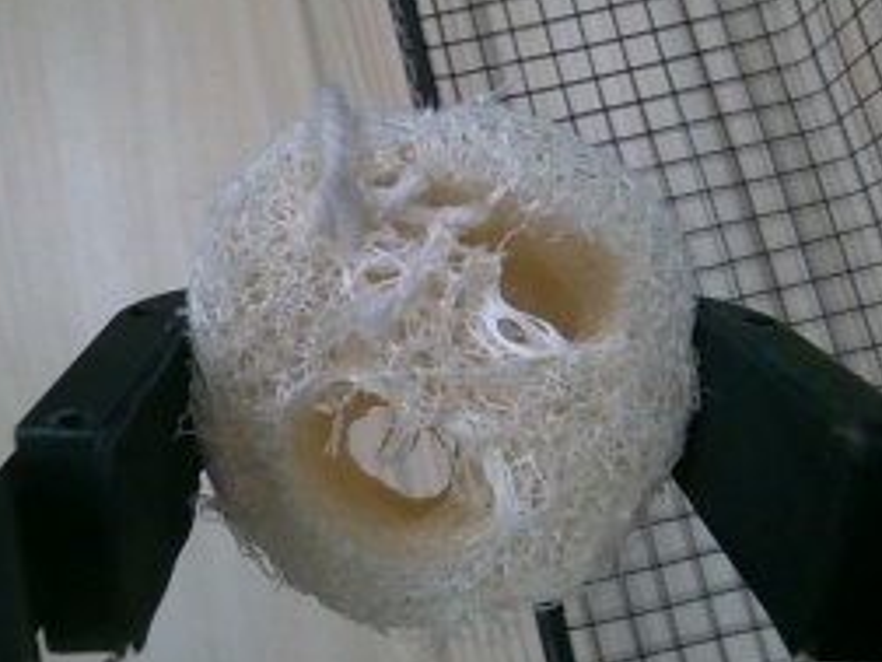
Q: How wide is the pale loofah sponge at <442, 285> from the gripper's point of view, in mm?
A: 51 mm.
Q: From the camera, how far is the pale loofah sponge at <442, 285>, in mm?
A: 73 mm.
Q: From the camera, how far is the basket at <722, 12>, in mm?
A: 283 mm.
